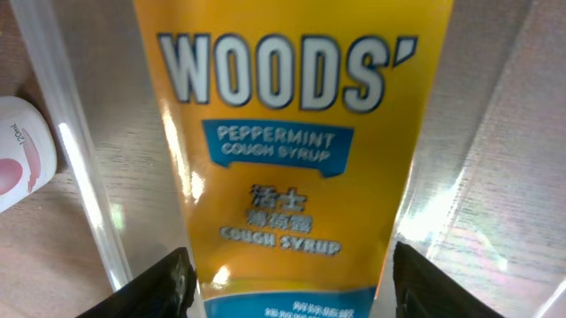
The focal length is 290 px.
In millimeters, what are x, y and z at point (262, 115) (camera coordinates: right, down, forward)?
(-4, -9, 61)

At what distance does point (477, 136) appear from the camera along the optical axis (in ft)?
0.46

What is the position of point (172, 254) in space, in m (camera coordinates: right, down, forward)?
(-0.031, 0.028, 0.083)

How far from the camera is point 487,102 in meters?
0.13

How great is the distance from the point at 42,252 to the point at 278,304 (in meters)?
0.26

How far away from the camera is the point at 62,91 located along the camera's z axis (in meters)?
0.17

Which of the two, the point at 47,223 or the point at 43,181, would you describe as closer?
the point at 43,181

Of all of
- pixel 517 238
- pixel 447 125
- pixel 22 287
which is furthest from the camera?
pixel 22 287

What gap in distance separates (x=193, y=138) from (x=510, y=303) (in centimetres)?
23.2

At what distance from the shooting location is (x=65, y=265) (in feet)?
0.82

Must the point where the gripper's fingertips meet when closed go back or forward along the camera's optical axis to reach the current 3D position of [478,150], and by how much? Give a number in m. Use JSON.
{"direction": "forward", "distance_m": 0.047}

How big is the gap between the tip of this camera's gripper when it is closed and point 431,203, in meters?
0.11

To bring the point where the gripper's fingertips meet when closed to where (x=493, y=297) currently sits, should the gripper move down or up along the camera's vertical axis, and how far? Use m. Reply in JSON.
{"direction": "down", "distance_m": 0.057}

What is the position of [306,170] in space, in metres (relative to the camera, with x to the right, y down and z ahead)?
(0.006, 0.003, 0.065)

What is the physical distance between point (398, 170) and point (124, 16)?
150 mm

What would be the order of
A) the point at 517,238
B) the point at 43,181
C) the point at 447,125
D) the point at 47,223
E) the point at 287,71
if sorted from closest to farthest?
the point at 287,71
the point at 447,125
the point at 517,238
the point at 43,181
the point at 47,223

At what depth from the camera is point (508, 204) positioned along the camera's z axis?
153mm

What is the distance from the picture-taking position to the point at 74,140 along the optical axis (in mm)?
182

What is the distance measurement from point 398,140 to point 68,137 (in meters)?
0.20

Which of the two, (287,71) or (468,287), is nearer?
(287,71)

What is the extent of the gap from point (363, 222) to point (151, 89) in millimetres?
137

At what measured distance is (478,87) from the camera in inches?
5.04

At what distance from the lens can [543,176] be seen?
0.468 ft

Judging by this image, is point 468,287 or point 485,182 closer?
point 485,182

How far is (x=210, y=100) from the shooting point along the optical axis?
0.06 metres

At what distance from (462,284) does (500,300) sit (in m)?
0.03

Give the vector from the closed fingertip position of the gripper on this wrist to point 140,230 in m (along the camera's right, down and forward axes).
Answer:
(-0.104, 0.019, 0.117)
